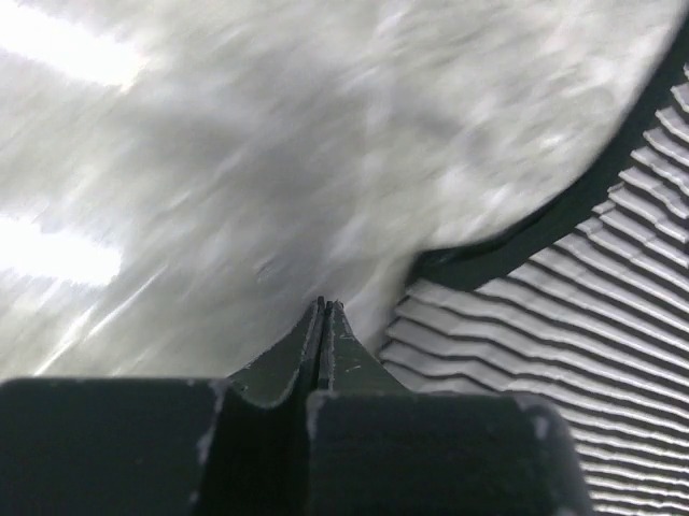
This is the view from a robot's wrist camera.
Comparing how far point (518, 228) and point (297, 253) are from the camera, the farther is point (518, 228).
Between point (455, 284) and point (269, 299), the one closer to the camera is point (269, 299).
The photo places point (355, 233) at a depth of 6 in.
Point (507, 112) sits 6 in from the camera.
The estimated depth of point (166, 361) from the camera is 6 in.
